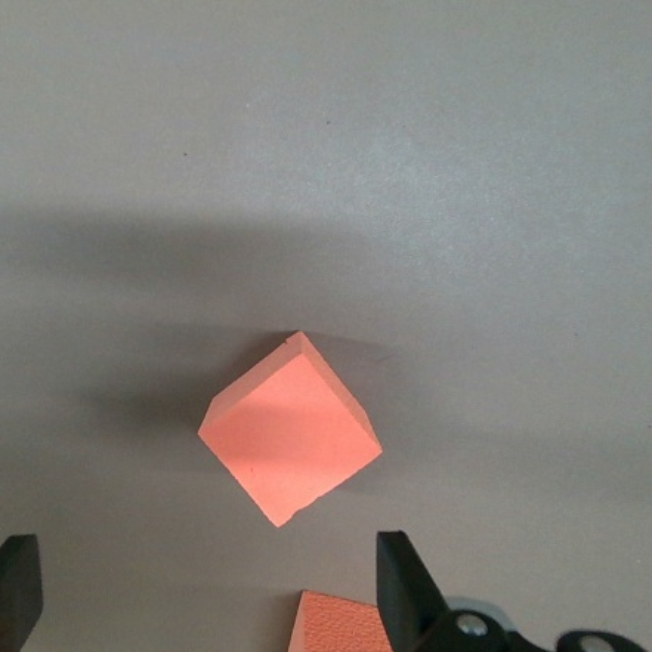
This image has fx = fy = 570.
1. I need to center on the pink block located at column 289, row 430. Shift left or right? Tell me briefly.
The answer is right.
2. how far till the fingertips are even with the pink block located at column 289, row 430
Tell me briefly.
That'd be 0.094 m.
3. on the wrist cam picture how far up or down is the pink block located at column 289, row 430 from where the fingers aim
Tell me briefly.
Jog 0.005 m up.
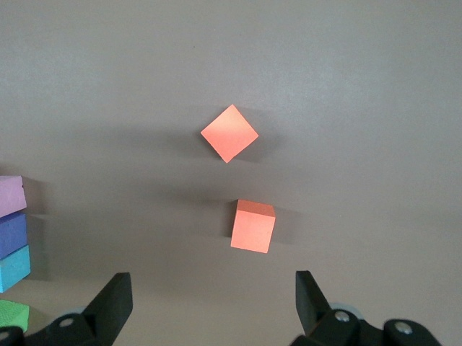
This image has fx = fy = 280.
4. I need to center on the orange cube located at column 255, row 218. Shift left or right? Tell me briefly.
The answer is right.
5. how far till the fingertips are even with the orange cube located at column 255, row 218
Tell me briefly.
That'd be 0.257 m.
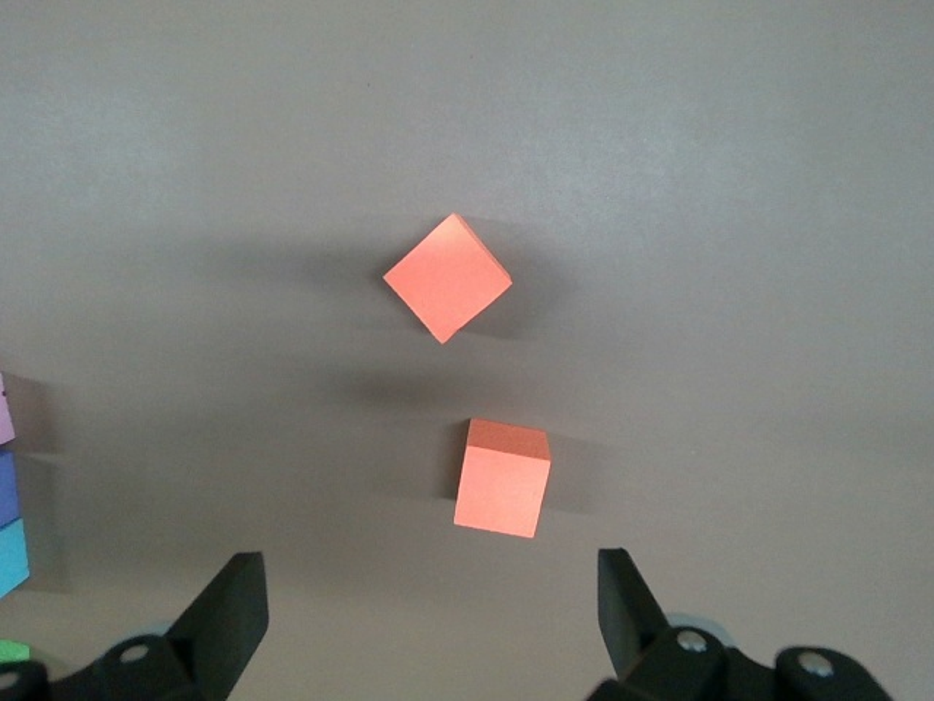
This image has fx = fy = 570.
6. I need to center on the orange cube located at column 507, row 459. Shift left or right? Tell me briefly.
The answer is right.
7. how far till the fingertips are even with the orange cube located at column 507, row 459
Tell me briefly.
That'd be 0.224 m.
